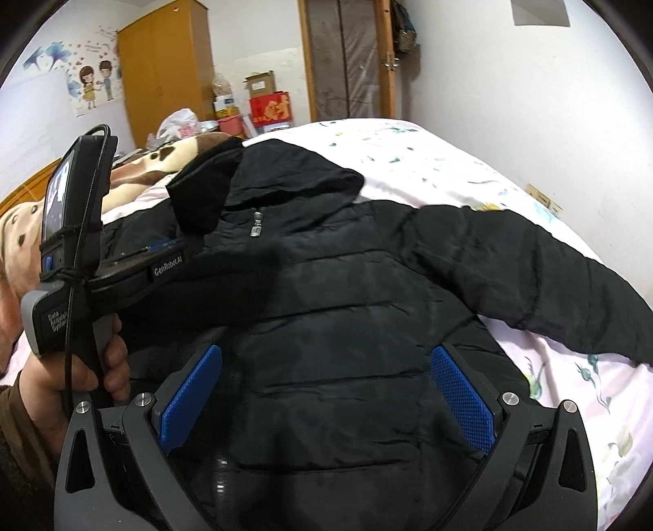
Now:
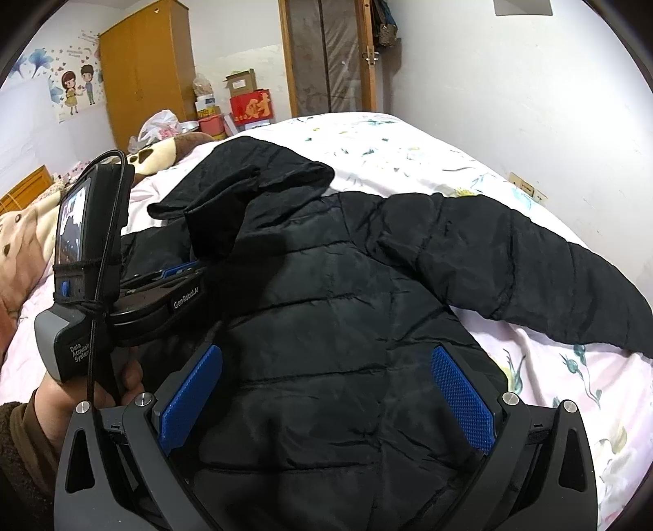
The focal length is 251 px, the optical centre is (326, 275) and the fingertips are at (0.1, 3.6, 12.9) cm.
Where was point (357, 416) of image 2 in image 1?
[398, 417]
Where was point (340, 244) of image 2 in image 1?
[376, 252]
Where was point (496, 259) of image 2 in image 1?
[522, 272]
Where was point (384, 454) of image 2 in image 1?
[423, 452]
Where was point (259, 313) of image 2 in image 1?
[296, 317]
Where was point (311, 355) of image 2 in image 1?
[352, 359]
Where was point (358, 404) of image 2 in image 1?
[399, 406]
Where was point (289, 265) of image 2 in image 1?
[325, 271]
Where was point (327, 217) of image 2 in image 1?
[361, 224]
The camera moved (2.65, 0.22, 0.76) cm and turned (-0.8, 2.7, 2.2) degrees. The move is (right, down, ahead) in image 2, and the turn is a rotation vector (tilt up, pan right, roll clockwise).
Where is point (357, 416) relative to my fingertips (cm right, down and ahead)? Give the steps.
Match in image 1: (398, 417)
Lens distortion: too large to triangulate
Estimated depth: about 14.3 cm
Right of the camera: about 2.0 cm
Down from the camera: about 9.1 cm
From the fingertips = (right, down, depth) - fingertips = (2.0, 9.1, 14.3) - (0.1, 3.6, 12.9) = (1.9, 5.5, 1.4) cm
Between the fingers? no
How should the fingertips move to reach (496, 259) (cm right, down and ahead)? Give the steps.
Match in image 1: (522, 272)
Lens distortion: too large to triangulate
Estimated depth: about 20.1 cm
Right of the camera: about 16.4 cm
Down from the camera: about -1.5 cm
From the fingertips = (right, down, depth) - fingertips = (16.4, -1.5, 20.1) - (0.1, 3.6, 12.9) = (16.3, -5.1, 7.2) cm
Between the fingers? no
